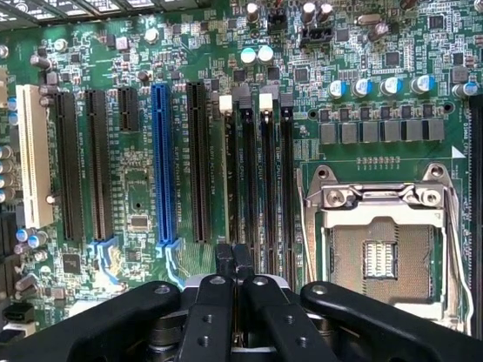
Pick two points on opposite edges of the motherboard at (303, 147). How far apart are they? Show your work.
Physical size ~ 26.2 cm
Edge pixels: (10, 147), (471, 147)
Apparent size = 471 - 10 = 461 px
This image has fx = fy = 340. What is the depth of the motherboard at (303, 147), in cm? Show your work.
Distance = focal length * physical size / apparent size = 340 * 26.2 / 461 = 19.3 cm
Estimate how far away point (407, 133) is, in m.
0.171
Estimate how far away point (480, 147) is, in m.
0.165
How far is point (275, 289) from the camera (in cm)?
10.8
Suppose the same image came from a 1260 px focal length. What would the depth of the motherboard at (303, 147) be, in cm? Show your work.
Distance = focal length * physical size / apparent size = 1260 * 26.2 / 461 = 71.6 cm
